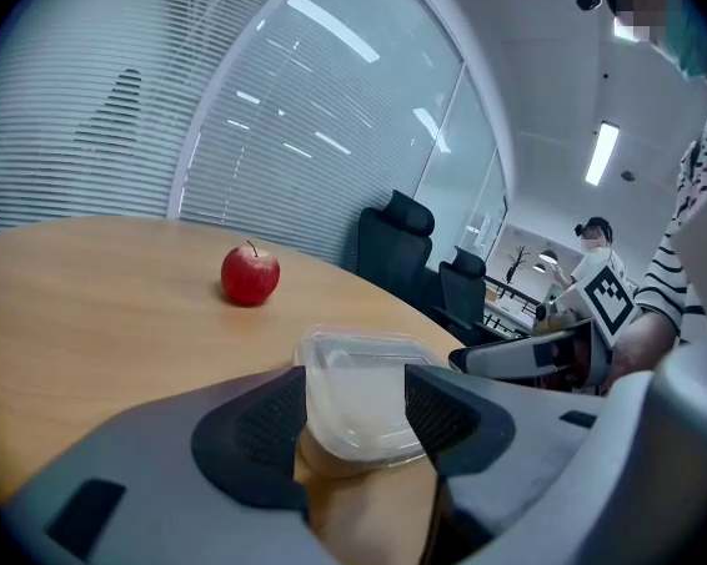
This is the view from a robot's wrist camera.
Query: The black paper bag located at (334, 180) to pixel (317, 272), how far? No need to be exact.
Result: The camera can't see the black paper bag from here.
